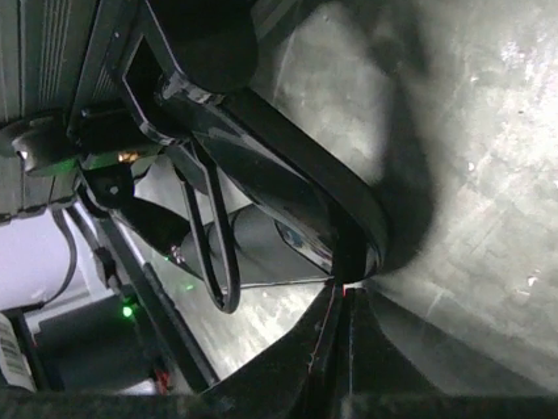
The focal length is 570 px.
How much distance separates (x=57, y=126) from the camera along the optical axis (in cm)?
14.1

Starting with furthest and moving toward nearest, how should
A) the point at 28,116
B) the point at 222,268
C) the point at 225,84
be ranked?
the point at 222,268 > the point at 28,116 > the point at 225,84

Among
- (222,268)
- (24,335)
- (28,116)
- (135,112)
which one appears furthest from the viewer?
(24,335)

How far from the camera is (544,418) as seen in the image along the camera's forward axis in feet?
0.099

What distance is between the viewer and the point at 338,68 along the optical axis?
12.9 centimetres

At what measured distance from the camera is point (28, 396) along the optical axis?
0.119 ft

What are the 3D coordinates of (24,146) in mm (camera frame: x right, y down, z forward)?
(-58, -14, 141)

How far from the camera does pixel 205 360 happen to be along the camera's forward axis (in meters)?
0.337

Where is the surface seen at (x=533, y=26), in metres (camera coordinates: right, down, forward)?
(0.038, -0.027, 0.081)

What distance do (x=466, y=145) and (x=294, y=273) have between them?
0.058m

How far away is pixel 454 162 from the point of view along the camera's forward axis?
0.104 meters

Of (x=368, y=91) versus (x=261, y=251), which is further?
(x=261, y=251)

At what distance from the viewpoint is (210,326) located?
300 millimetres

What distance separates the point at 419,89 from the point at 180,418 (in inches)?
3.46

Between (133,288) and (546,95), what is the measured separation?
1.129 ft

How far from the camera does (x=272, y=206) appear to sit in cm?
11.9

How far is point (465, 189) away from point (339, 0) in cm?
5.0

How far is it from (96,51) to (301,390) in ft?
0.237

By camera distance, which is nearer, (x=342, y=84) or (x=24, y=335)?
(x=342, y=84)

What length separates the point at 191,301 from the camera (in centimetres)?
31.8

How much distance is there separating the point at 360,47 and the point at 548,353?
0.072 meters

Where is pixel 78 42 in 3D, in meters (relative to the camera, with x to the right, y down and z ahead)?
(-0.034, -0.029, 0.105)
